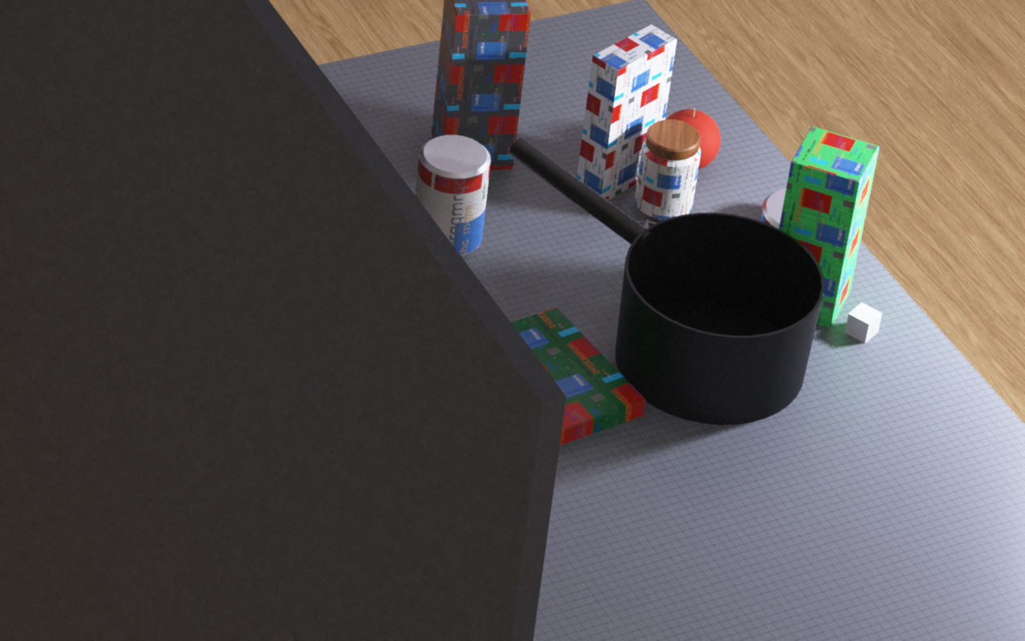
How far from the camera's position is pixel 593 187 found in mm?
3564

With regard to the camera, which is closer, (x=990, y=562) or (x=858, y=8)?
(x=990, y=562)

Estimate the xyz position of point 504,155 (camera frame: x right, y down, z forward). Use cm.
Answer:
(-0.8, -17.8, 359.0)

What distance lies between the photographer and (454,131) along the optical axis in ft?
11.673

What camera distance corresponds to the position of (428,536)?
2704mm

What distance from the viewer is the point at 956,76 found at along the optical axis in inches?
207.91

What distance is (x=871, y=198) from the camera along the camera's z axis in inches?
197.06

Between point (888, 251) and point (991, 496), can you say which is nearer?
point (991, 496)

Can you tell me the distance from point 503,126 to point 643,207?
0.568ft

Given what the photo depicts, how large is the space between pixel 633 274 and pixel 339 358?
63.4 cm

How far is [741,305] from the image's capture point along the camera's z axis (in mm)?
3445

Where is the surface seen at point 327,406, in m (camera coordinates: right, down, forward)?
(-0.159, 0.074, 2.848)

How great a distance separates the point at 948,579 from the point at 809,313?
302 mm

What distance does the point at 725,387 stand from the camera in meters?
3.273

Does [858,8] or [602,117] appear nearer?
[602,117]

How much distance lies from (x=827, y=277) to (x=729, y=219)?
4.65 inches

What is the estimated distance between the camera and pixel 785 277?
11.130 feet

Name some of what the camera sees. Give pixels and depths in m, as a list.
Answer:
- box [624, 108]: 3.506 m
- block [863, 323]: 3.417 m
